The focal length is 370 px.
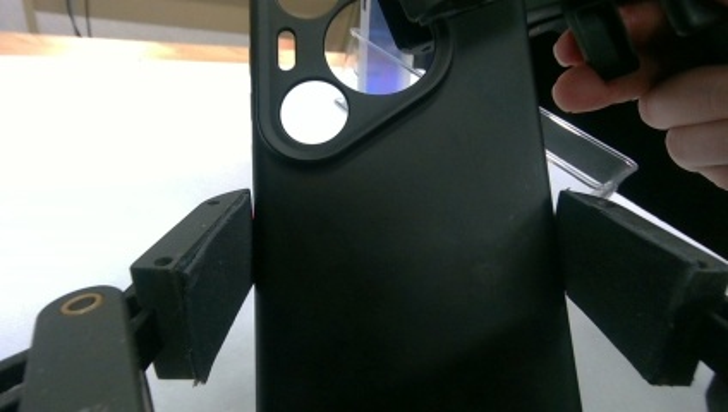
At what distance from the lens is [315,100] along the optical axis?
0.38 m

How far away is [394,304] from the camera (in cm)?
8.4

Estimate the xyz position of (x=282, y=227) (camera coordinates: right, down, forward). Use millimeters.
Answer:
(-19, 5, 89)

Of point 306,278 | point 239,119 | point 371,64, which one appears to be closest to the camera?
point 306,278

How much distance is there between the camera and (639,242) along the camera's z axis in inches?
2.62

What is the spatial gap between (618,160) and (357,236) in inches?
11.66

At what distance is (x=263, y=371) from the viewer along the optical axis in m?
0.08

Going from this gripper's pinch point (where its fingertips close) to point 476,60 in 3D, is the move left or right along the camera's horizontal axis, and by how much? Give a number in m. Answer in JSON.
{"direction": "right", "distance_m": 0.019}

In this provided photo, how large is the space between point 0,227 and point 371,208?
0.622ft

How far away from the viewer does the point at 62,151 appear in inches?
8.66

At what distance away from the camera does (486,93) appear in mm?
94

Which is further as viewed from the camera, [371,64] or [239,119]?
[371,64]

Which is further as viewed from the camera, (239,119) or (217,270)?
(239,119)

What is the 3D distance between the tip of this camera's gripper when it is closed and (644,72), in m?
0.11

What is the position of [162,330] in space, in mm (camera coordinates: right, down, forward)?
(-35, 22, 65)

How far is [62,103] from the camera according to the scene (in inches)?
10.02

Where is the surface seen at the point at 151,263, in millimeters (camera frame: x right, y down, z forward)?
(-36, 10, 63)

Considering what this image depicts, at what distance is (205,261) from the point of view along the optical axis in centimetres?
6.9

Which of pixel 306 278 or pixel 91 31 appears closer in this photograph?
pixel 306 278

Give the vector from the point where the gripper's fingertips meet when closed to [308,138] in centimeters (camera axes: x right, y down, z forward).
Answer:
(-5.7, -6.0, 20.5)

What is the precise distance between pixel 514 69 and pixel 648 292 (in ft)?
0.19

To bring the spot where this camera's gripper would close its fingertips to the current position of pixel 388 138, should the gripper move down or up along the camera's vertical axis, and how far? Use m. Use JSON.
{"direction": "up", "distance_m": 0.019}

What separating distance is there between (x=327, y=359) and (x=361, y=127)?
2.16 inches

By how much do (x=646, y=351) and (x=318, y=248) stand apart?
0.07 meters

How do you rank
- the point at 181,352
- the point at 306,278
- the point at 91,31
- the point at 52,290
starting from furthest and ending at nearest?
the point at 91,31
the point at 52,290
the point at 306,278
the point at 181,352

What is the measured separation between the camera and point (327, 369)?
0.08 metres

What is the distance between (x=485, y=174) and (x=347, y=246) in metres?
0.04
